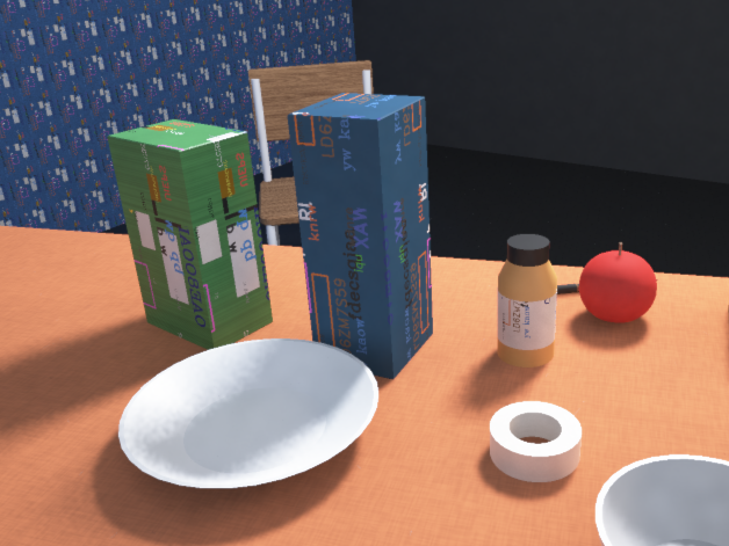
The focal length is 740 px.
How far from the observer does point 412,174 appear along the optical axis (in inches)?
20.44

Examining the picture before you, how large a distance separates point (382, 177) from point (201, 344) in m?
0.225

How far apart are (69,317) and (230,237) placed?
19.8 centimetres

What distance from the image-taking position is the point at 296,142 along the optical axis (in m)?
0.497

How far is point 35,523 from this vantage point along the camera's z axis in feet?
1.422

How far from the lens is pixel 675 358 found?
1.768ft

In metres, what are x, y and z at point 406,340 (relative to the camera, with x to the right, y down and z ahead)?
(0.032, 0.050, 0.552)

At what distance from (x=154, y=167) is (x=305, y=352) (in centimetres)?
17.7

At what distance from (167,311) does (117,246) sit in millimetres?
241

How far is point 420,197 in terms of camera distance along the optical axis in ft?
1.763

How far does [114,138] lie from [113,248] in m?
0.268

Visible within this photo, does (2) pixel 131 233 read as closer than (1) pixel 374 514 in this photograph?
No

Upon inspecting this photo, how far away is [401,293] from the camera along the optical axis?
0.530 meters

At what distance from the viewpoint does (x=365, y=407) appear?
0.477 m

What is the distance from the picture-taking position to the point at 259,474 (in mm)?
445

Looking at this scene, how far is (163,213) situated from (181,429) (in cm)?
16.9

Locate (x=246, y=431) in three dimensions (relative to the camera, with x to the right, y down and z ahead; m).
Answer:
(-0.077, 0.105, 0.491)

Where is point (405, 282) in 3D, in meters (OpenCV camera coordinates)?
(0.030, 0.007, 0.535)

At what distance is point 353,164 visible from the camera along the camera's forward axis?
48.3 centimetres
